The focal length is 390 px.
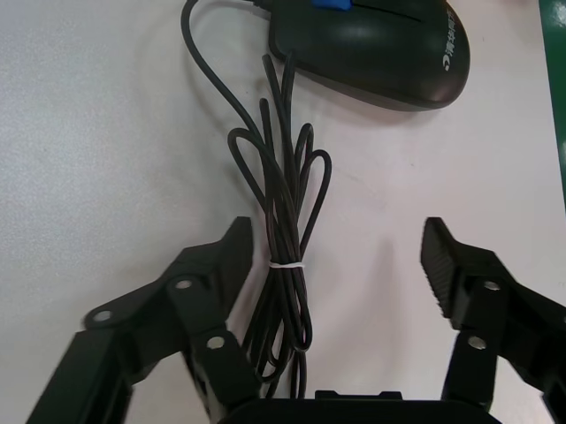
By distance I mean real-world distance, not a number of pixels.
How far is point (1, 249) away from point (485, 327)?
160 mm

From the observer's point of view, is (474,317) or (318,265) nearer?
(474,317)

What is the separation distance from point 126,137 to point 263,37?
0.240 feet

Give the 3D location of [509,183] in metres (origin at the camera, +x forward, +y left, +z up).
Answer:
(0.222, -0.138, 0.017)

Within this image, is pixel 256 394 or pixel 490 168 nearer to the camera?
pixel 256 394

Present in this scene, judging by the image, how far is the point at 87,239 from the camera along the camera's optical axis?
0.499ft

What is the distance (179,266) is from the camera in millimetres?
121

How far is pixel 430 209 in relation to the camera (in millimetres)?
202

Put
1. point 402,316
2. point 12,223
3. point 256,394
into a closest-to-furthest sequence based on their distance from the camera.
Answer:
point 256,394 < point 12,223 < point 402,316

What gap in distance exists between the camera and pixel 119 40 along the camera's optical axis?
0.158 meters

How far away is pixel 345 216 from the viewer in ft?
0.613

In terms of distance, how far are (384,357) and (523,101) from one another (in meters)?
0.178

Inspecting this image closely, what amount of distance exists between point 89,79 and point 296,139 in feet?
0.280

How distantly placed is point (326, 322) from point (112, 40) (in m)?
0.151

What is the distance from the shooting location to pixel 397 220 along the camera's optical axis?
19.6 centimetres

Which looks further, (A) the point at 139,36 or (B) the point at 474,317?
(A) the point at 139,36

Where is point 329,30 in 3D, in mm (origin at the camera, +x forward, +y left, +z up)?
(160, -20, 76)

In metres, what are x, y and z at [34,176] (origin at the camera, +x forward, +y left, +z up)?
(0.148, 0.090, 0.013)

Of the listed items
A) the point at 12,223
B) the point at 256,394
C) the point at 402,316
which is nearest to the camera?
the point at 256,394

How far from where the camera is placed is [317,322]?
18.1cm

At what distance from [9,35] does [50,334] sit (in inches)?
4.31

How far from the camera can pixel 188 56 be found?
0.542 feet

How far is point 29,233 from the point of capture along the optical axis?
14.7cm
